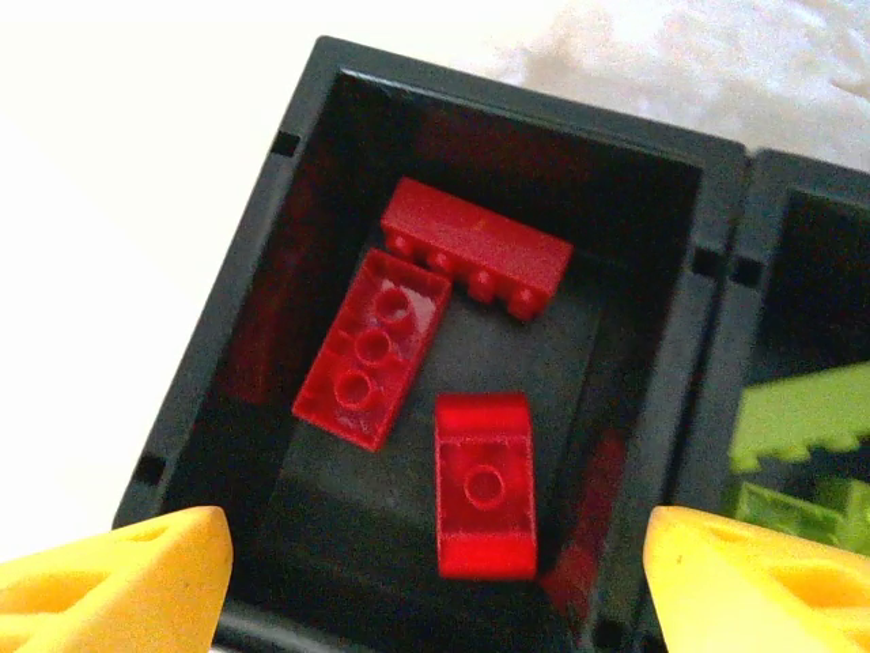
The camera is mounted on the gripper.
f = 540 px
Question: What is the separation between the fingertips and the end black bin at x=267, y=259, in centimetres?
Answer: It measures 8cm.

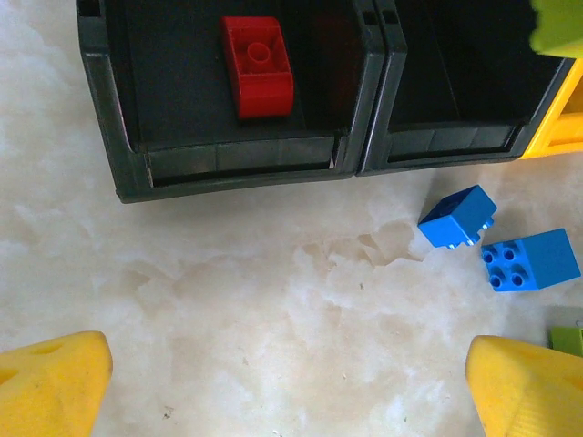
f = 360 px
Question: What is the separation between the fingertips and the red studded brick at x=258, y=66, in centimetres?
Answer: It measures 16cm.

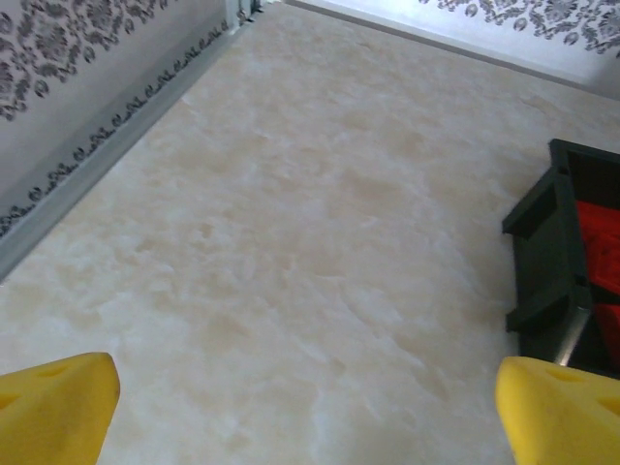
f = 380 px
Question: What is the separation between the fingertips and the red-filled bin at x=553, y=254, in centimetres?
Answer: It measures 24cm.

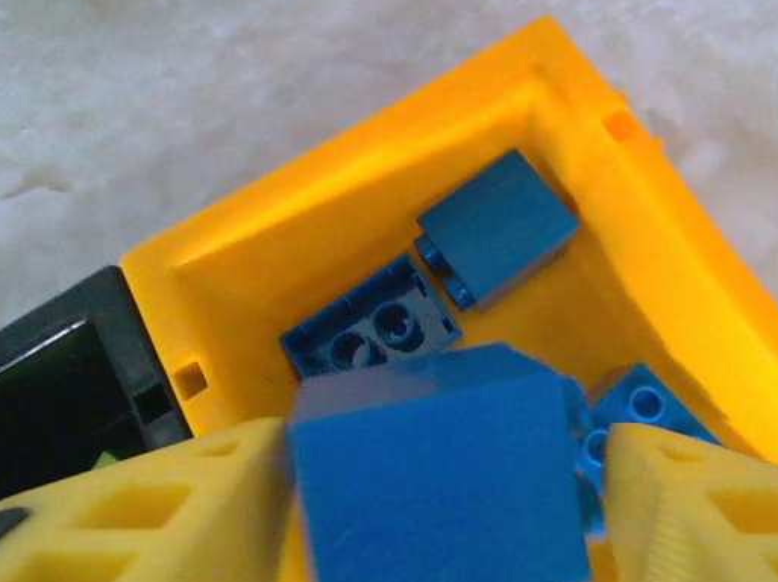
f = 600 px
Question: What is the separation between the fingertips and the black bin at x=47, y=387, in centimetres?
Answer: It measures 12cm.

